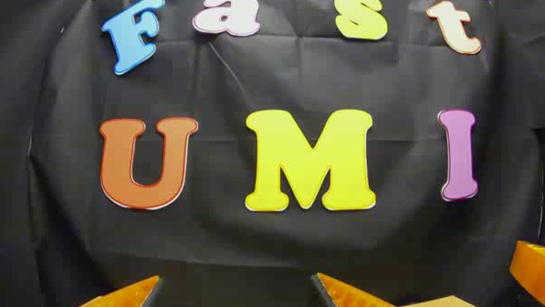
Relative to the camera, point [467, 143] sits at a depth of 76 cm.
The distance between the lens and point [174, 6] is 101 cm.
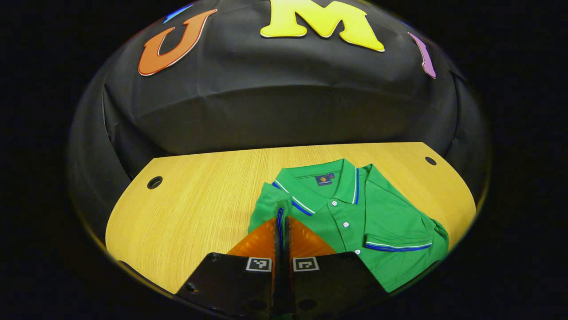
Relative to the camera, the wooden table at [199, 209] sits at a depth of 20 cm.
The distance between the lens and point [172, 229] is 15 cm.
